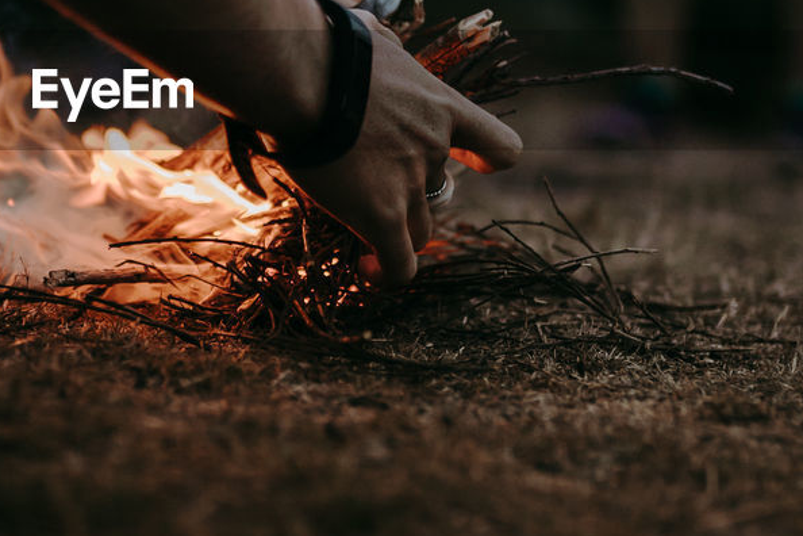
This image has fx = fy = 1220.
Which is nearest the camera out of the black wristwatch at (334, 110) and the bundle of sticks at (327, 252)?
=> The black wristwatch.
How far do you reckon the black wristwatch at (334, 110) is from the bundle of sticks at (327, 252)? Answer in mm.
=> Approximately 94 mm.
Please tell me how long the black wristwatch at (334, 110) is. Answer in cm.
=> Approximately 6.4 cm.
